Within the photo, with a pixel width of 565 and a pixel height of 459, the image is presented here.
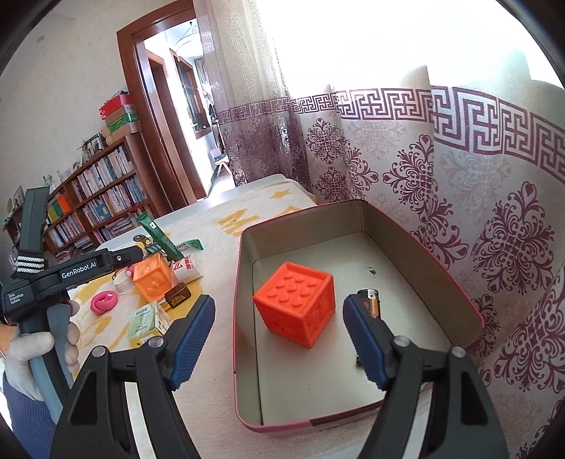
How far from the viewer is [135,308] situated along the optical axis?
0.968 feet

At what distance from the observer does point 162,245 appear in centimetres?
31.9

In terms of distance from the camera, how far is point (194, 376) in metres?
0.179

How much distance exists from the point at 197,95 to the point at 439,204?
4.346 metres

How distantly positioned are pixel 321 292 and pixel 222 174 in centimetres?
376.0

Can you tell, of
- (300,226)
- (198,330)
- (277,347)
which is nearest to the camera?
(198,330)

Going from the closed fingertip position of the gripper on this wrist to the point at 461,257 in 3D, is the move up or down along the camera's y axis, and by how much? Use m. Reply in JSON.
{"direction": "up", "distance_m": 0.020}

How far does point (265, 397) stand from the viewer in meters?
0.150

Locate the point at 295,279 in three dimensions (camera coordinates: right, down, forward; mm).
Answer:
(15, 35, 193)

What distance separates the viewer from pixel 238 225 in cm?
43.8

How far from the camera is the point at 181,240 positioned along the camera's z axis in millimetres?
456

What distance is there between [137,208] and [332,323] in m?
1.691

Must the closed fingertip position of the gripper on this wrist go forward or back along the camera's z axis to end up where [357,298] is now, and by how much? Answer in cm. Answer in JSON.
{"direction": "back", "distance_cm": 2.9}

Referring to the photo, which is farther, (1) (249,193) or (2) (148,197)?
(2) (148,197)

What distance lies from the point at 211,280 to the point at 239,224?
0.164m

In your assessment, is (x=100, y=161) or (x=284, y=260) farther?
(x=100, y=161)

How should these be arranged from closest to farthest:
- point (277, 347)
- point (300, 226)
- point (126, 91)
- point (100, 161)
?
point (277, 347) < point (300, 226) < point (126, 91) < point (100, 161)

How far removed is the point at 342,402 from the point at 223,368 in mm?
118

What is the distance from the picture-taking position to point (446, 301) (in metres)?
0.140

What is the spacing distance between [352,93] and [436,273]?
0.884 ft

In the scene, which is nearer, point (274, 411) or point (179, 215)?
point (274, 411)

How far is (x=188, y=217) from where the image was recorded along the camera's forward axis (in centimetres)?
57.3

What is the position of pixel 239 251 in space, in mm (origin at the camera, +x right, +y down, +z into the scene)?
(-44, 12, 246)

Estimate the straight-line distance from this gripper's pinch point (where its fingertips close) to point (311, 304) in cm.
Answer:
4.6

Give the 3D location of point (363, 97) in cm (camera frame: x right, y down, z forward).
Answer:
(12.4, -20.8, 24.6)

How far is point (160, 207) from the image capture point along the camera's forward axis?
147.2 cm

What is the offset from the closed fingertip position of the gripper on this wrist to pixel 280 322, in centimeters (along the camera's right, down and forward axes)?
(0.1, 3.5, 5.2)
